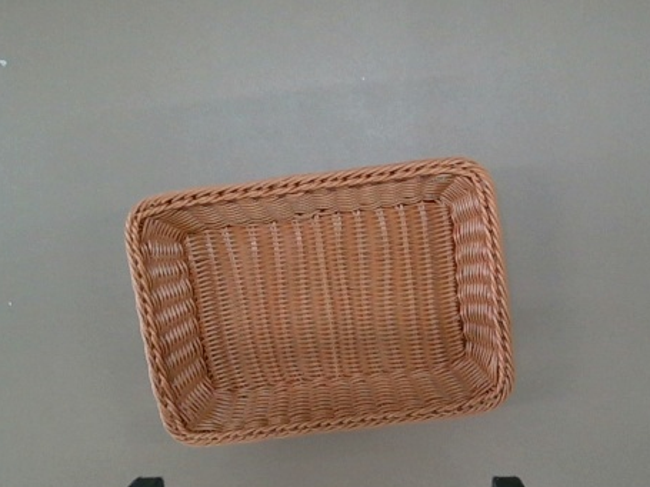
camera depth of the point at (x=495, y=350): 50.5 cm
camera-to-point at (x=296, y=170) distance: 56.6 cm
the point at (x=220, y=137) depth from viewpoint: 56.9 cm
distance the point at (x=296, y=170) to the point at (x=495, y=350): 26.2 cm
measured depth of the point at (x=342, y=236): 55.9 cm
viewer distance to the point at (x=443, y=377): 54.9 cm
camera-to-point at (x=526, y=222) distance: 55.5 cm
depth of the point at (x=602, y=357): 56.2 cm
